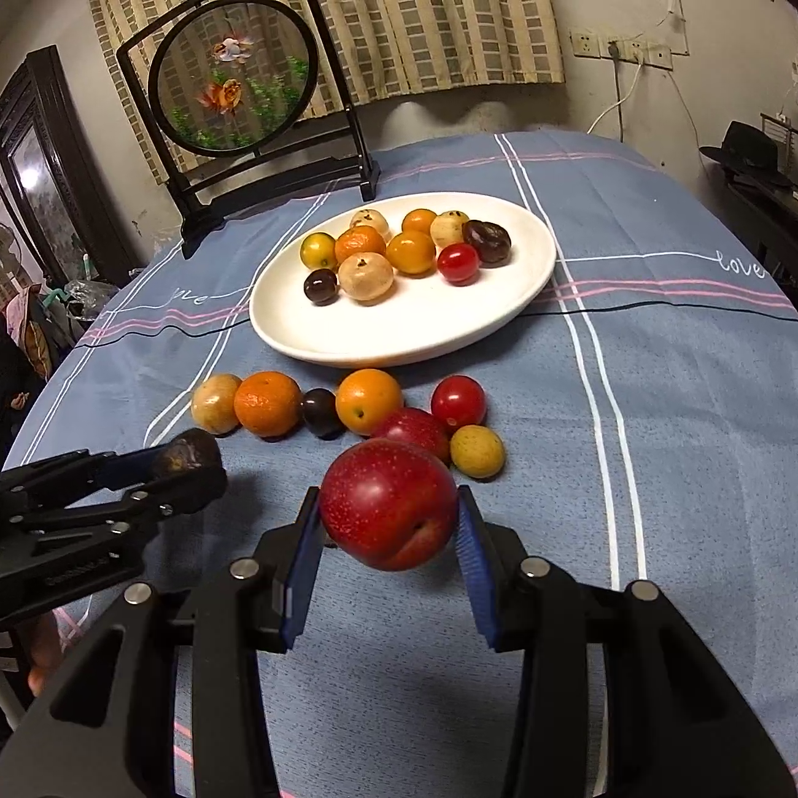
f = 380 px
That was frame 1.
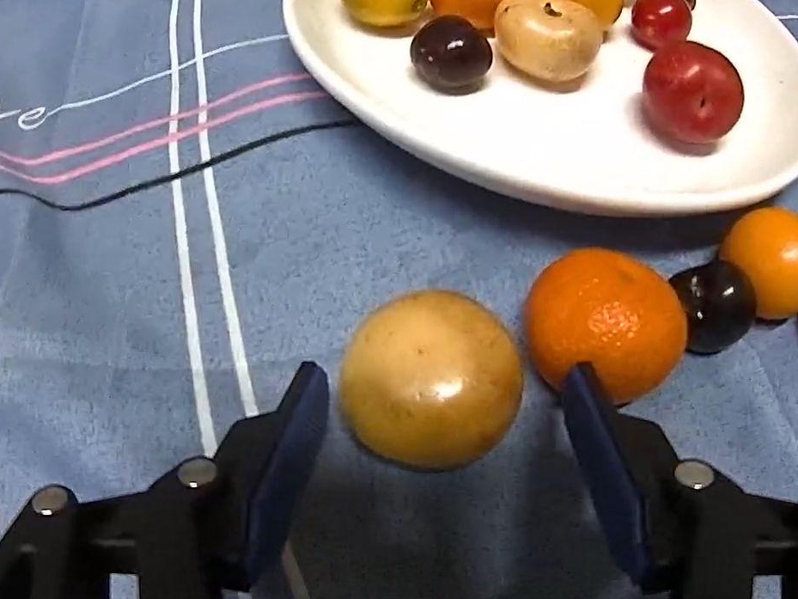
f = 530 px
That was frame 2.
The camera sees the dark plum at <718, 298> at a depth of 0.138m.
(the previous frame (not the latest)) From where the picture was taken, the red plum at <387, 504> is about 0.097m away.
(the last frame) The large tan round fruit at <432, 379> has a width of 0.045m.
